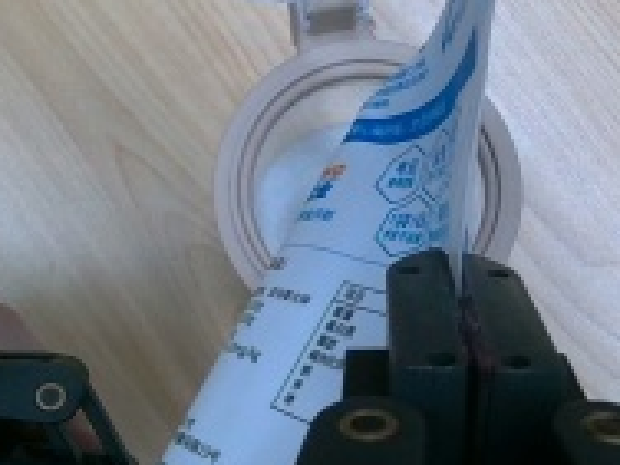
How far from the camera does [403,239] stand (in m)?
0.13

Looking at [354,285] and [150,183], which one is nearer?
[354,285]

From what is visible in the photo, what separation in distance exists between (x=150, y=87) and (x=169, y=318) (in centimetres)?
8.8

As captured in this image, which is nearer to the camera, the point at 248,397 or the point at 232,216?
the point at 248,397

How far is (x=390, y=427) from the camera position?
7.3 cm

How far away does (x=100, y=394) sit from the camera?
268mm

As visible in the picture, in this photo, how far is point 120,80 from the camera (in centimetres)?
28.5

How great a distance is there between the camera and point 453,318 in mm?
92

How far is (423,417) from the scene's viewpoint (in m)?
0.07

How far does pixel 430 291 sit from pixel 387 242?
3.2 centimetres

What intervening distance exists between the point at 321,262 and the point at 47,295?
0.17m

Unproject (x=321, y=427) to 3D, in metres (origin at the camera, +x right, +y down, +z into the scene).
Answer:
(0.001, 0.020, 0.073)

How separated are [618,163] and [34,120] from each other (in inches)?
8.84

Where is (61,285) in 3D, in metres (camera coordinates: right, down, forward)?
(-0.091, 0.020, 0.274)

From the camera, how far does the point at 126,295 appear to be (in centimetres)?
27.2

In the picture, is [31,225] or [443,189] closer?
[443,189]

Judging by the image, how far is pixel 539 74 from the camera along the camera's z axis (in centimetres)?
28.1
